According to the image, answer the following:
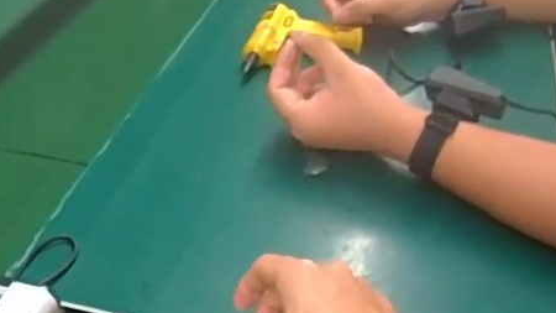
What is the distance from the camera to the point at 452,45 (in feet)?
2.818

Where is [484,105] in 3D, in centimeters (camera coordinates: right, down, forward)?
(18.2, -4.5, 61.7)

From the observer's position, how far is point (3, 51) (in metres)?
0.807

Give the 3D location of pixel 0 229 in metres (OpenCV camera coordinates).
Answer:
(-0.237, 0.062, 0.608)

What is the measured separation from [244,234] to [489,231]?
20.6cm

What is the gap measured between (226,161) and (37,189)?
175 mm

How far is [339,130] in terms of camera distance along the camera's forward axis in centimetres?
62.5

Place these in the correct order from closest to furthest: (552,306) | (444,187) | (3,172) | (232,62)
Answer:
1. (552,306)
2. (444,187)
3. (3,172)
4. (232,62)

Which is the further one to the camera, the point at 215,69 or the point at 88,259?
the point at 215,69

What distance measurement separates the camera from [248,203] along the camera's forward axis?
62.6 centimetres

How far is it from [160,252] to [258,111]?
0.215 m

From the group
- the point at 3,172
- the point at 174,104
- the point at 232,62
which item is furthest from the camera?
the point at 232,62

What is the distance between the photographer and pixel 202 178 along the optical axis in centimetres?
64.9

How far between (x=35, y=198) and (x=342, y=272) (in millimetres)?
344

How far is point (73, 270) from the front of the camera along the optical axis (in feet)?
1.804

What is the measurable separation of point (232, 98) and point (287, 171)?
0.443ft

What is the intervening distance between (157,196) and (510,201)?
300 mm

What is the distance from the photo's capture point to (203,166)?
66.2cm

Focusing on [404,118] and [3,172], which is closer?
[404,118]

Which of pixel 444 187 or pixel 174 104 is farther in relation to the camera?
pixel 174 104

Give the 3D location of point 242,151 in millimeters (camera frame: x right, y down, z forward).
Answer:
(-34, -5, 680)

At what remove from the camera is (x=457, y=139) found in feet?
1.941

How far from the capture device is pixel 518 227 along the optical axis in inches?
22.82
